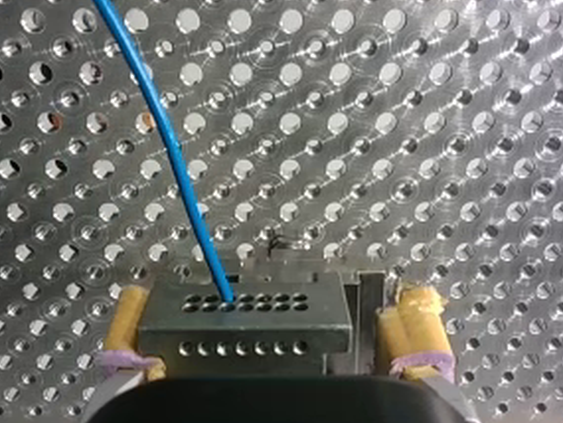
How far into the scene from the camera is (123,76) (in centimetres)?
25.1

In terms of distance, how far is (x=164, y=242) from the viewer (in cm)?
28.0

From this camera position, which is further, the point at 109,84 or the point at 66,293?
the point at 66,293

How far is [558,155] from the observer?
27.4cm

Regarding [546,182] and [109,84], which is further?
[546,182]

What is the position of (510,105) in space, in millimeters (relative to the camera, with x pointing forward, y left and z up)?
(263, -100, 46)

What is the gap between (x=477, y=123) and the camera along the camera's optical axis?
0.870ft

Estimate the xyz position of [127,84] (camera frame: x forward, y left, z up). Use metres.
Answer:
(0.252, 0.065, 0.054)

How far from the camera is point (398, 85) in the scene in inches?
10.08

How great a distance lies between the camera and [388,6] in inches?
9.57

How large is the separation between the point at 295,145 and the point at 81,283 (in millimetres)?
123

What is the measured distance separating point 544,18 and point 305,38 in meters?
0.098

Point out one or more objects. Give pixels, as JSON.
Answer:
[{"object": "grey connector", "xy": [240, 313]}]

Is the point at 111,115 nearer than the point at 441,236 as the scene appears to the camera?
Yes

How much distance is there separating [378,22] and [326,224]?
9.2 cm

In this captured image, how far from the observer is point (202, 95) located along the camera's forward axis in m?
0.254

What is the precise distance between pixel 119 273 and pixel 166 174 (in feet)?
0.185

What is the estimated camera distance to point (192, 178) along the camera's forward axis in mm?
268
